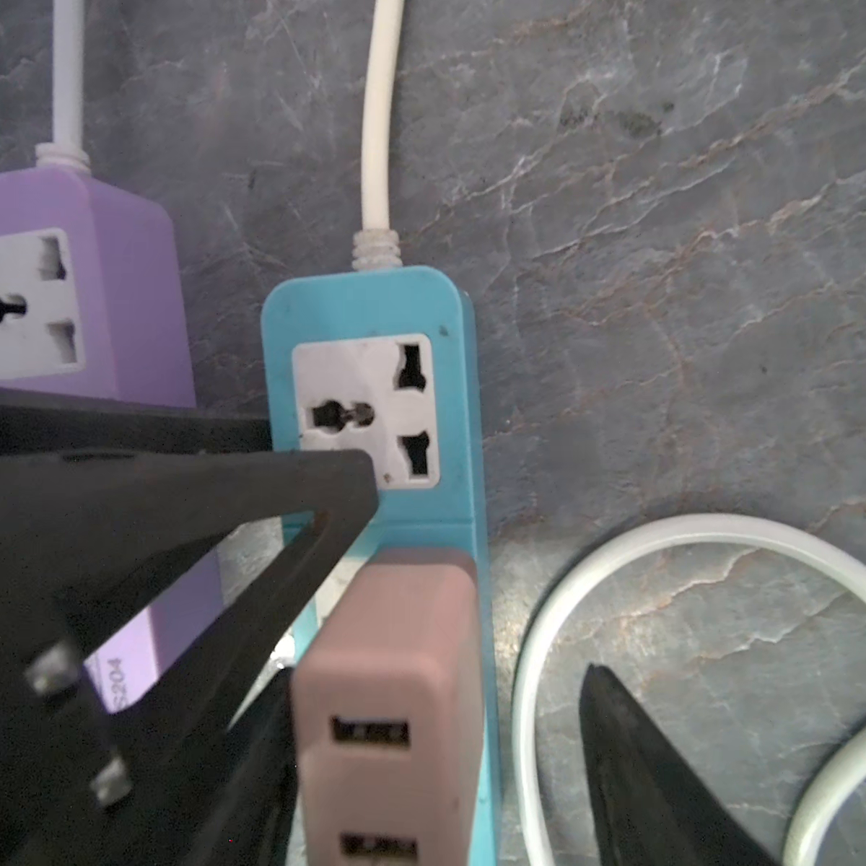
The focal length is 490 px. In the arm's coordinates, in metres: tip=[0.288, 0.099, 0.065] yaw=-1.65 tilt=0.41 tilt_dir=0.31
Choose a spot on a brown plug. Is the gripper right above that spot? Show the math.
Brown plug: at (386, 675)
Spot straight below the gripper: (435, 695)
Error right in the image ~ -0.004 m
Error up in the image ~ 0.017 m
Image right, in the arm's axes = (cos(yaw), sin(yaw)) = (cos(-1.65), sin(-1.65)) = (-0.079, -0.997)
Image up, in the arm's axes = (-sin(yaw), cos(yaw)) = (0.997, -0.079)
Move = error right * image right + error up * image up = -0.004 * (-0.079, -0.997) + 0.017 * (0.997, -0.079) = (0.017, 0.003) m
New position = tip + move = (0.288, 0.099) + (0.017, 0.003) = (0.305, 0.102) m
Distance to move = sqrt(0.017**2 + 0.003**2) = 0.017 m
Lined up (within 0.02 m)? 0.017 < 0.02, so yes
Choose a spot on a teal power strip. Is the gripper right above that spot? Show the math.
Teal power strip: at (364, 307)
Spot straight below the gripper: (435, 695)
Error right in the image ~ -0.020 m
Error up in the image ~ 0.073 m
Image right, in the arm's axes = (cos(yaw), sin(yaw)) = (cos(-1.65), sin(-1.65)) = (-0.079, -0.997)
Image up, in the arm's axes = (-sin(yaw), cos(yaw)) = (0.997, -0.079)
Move = error right * image right + error up * image up = -0.020 * (-0.079, -0.997) + 0.073 * (0.997, -0.079) = (0.074, 0.014) m
New position = tip + move = (0.288, 0.099) + (0.074, 0.014) = (0.362, 0.113) m
Distance to move = sqrt(0.074**2 + 0.014**2) = 0.075 m
Lined up (within 0.02 m)? 0.075 >= 0.02, so no
